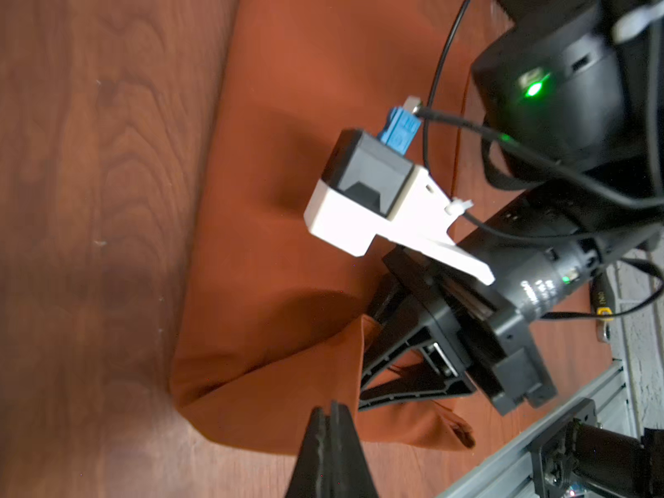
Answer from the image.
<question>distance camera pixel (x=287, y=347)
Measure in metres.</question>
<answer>Roughly 0.170 metres.</answer>
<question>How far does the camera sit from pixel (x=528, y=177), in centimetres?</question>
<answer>Maybe 14.9 centimetres.</answer>
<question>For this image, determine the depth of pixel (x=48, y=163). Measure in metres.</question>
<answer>Roughly 0.121 metres.</answer>
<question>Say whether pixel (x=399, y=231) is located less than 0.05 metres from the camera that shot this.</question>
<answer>nope</answer>
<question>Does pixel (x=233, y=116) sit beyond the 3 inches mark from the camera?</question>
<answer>yep</answer>
